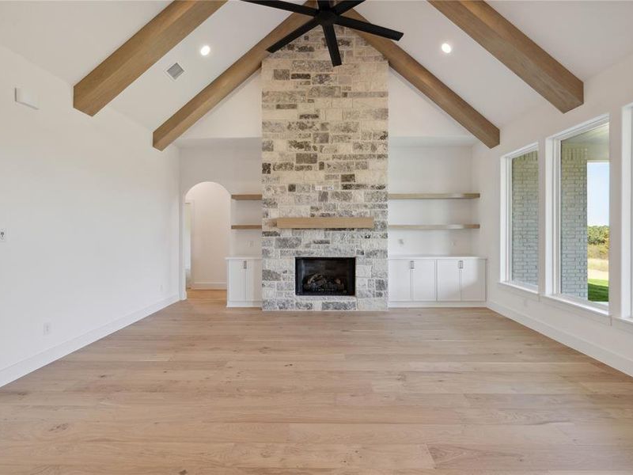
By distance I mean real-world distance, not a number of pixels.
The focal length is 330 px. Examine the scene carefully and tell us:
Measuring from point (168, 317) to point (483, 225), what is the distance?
5.21 m

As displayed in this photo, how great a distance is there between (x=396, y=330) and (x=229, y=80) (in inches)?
168

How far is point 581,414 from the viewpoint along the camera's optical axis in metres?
2.16

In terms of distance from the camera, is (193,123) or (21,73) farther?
(193,123)

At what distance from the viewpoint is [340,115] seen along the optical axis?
5.20 m

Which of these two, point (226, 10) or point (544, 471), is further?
point (226, 10)

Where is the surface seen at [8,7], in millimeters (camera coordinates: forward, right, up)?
(2507, -2305, 1722)

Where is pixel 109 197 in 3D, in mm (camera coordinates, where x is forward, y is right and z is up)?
(4063, -2523, 489)

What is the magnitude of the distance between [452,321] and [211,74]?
4.88 meters

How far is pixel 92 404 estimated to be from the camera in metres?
2.35

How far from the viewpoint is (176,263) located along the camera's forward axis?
19.5 feet

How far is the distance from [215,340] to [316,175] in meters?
2.83

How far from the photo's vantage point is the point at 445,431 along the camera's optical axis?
1.98 meters

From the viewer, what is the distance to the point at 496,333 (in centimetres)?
395

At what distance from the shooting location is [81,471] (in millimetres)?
1710

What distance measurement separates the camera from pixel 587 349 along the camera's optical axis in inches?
125

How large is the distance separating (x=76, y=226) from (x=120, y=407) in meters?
2.12

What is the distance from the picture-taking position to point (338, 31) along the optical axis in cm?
521

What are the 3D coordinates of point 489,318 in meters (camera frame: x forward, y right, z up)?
(4.64, 2.48, -1.16)

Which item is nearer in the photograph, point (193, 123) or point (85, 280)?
point (85, 280)

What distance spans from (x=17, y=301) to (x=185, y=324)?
194cm

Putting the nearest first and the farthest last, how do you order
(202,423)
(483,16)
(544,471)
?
(544,471)
(202,423)
(483,16)

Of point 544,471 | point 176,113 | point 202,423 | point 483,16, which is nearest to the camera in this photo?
point 544,471
